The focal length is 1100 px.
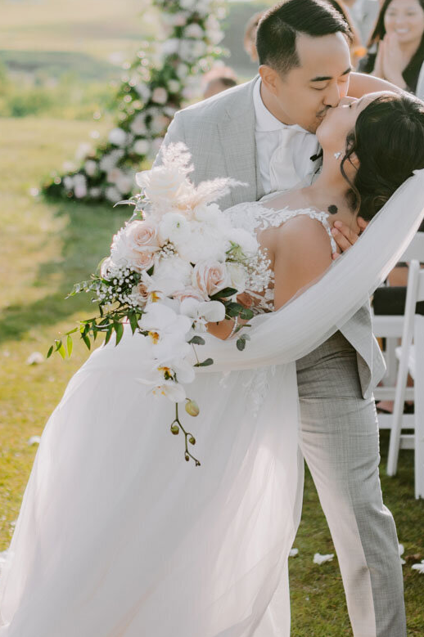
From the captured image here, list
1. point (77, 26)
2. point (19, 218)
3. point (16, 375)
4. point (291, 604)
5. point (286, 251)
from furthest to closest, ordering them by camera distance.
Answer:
point (77, 26)
point (19, 218)
point (16, 375)
point (291, 604)
point (286, 251)

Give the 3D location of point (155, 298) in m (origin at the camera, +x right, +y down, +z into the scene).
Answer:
(-0.14, -0.05, 2.70)

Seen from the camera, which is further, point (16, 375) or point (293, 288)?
point (16, 375)

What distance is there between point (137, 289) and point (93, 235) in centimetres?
825

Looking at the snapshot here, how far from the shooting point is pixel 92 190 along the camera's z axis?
12.2m

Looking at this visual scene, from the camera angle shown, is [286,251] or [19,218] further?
[19,218]

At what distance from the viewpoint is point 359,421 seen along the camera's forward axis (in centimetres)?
310

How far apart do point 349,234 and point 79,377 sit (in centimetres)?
92

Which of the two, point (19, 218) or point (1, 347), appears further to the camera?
point (19, 218)

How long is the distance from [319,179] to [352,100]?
233 millimetres

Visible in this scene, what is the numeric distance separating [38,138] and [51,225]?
16.2 ft

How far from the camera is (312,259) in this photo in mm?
2912

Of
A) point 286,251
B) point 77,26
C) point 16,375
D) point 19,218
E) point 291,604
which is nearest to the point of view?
point 286,251

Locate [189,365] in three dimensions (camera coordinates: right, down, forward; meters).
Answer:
(-0.06, 0.11, 2.70)

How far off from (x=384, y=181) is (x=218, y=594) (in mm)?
1225

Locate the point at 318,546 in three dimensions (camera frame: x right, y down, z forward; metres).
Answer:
(0.44, 0.95, 4.71)

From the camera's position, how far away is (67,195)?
40.3 feet

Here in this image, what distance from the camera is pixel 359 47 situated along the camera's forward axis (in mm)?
6235

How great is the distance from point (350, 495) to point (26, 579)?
3.23 ft

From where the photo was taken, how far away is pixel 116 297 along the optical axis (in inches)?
109

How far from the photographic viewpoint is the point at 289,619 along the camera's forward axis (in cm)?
346

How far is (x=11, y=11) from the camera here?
20.2 metres

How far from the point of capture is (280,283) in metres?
2.95
